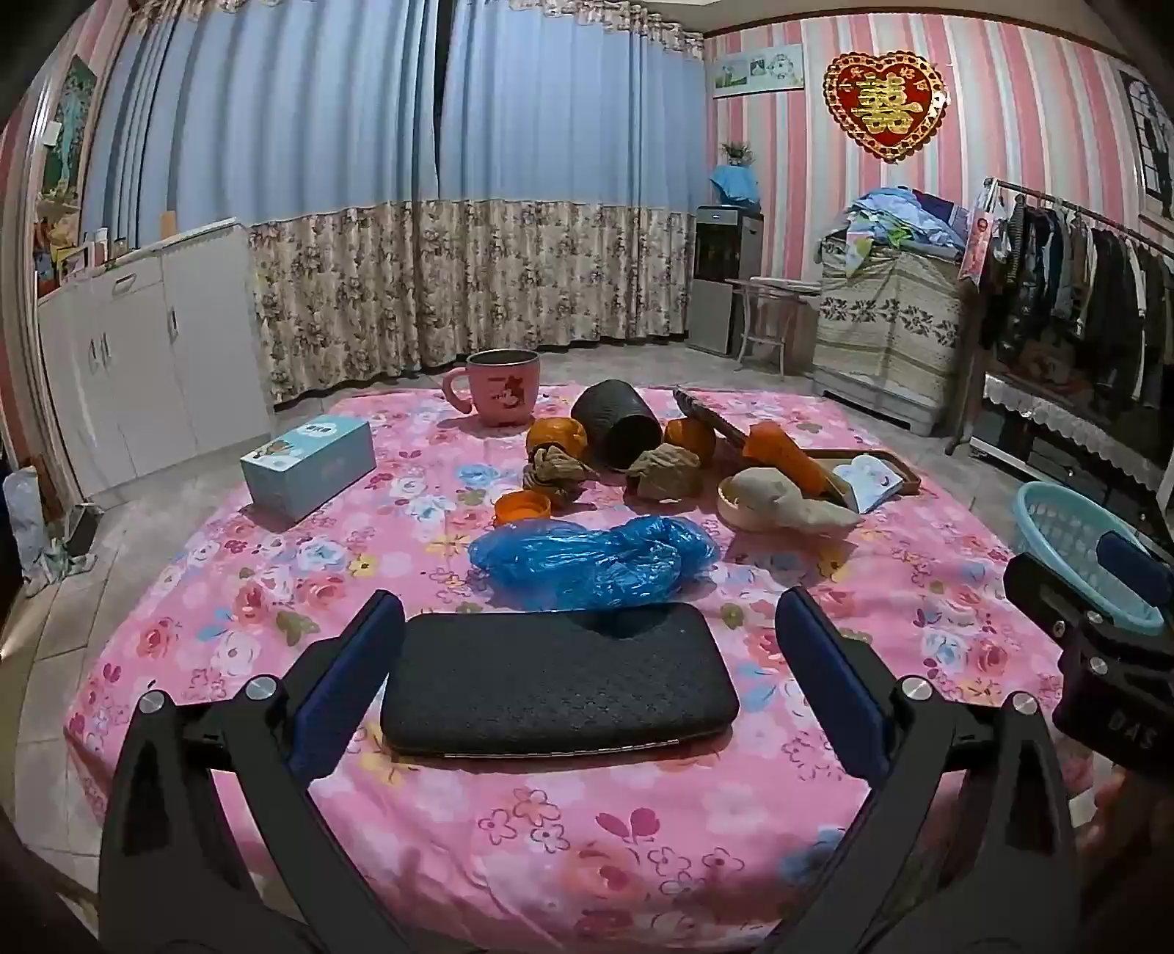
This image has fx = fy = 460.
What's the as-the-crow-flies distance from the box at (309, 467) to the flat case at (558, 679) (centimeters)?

Best guess: 25.8 centimeters.

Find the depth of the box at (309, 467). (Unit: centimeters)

30.7 centimeters or so.

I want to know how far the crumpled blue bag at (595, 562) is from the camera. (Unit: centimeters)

Roughly 23.0 centimeters from the viewpoint.

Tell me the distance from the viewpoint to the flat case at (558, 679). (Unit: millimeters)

Roughly 177 millimeters.

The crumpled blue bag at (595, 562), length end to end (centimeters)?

13.6 centimeters, roughly.

